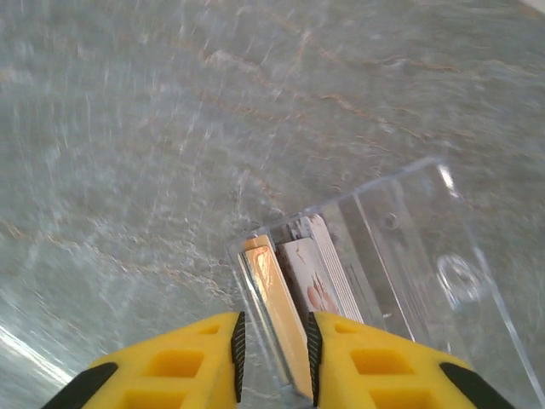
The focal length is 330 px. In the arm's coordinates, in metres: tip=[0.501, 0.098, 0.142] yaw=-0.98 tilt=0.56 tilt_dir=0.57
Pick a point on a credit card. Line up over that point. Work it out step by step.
Credit card: at (274, 294)
Going straight down, the gripper lands at: (275, 287)
Offset right in the image ≈ 0.000 m
Offset up in the image ≈ -0.006 m
Image right, in the arm's axes = (cos(yaw), sin(yaw)) = (cos(-0.98), sin(-0.98)) = (0.557, -0.830)
Image up, in the arm's axes = (-sin(yaw), cos(yaw)) = (0.830, 0.557)
Move = offset right × image right + offset up × image up = 0.000 × (0.557, -0.830) + (-0.006) × (0.830, 0.557) = (-0.005, -0.003) m
Goal = tip + move = (0.501, 0.098) + (-0.005, -0.003) = (0.496, 0.095) m
Distance to move = √((-0.005)² + (-0.003)²) = 0.006 m
Lined up before the move (within 0.02 m)? 0.006 < 0.02, so yes
